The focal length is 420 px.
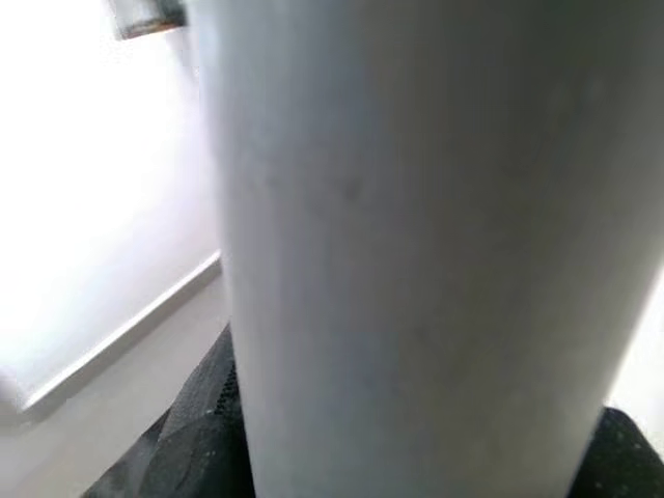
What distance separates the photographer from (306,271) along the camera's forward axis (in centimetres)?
4.8

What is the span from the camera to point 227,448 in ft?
0.200

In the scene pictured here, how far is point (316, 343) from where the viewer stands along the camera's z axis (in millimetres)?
52

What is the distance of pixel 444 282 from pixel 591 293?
0.70 inches

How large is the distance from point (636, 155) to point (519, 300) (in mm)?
19

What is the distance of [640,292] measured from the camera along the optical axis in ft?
0.175

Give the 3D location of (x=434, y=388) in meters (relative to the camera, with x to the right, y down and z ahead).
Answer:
(0.012, 0.018, 0.052)

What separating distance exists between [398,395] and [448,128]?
3.3 centimetres

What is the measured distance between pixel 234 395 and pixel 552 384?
0.149 feet

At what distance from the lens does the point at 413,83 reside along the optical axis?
39mm

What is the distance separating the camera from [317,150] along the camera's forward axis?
43 millimetres

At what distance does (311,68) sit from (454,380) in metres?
0.039

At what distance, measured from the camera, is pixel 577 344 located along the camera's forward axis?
0.051 meters

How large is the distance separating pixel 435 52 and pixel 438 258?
20 millimetres

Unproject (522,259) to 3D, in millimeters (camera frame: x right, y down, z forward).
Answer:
(20, 1, 45)

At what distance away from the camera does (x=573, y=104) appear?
0.039 meters

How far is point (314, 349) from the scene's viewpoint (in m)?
0.052

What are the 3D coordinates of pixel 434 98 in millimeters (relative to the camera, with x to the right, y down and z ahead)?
(9, -14, 39)
